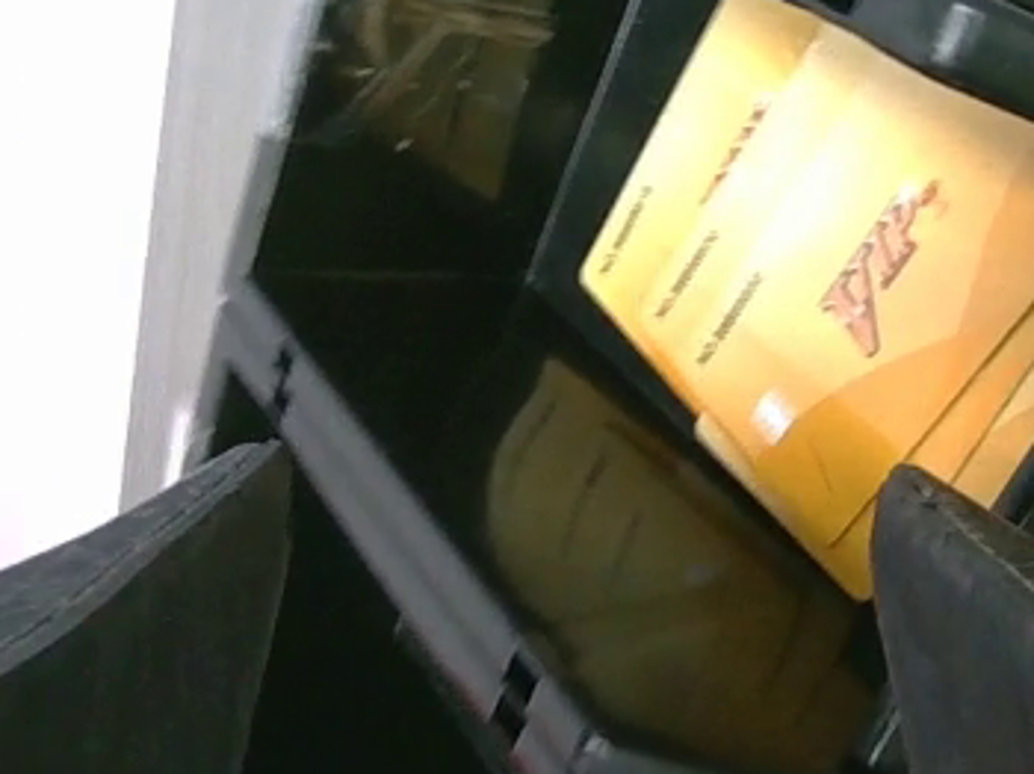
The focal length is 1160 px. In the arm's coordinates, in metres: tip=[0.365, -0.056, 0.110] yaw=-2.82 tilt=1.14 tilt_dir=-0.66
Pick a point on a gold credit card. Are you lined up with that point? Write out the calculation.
Gold credit card: at (751, 42)
Spot straight below the gripper: (950, 450)
Error right in the image ≈ -0.046 m
Error up in the image ≈ 0.080 m
Image right, in the arm's axes = (cos(yaw), sin(yaw)) = (cos(-2.82), sin(-2.82)) = (-0.949, -0.316)
Image up, in the arm's axes = (-sin(yaw), cos(yaw)) = (0.316, -0.949)
Move = error right × image right + error up × image up = -0.046 × (-0.949, -0.316) + 0.080 × (0.316, -0.949) = (0.069, -0.061) m
Goal = tip + move = (0.365, -0.056) + (0.069, -0.061) = (0.434, -0.117) m
Length of the move = √(0.069² + (-0.061)²) = 0.092 m
Lined up (within 0.02 m)? 0.092 ≥ 0.02, so no
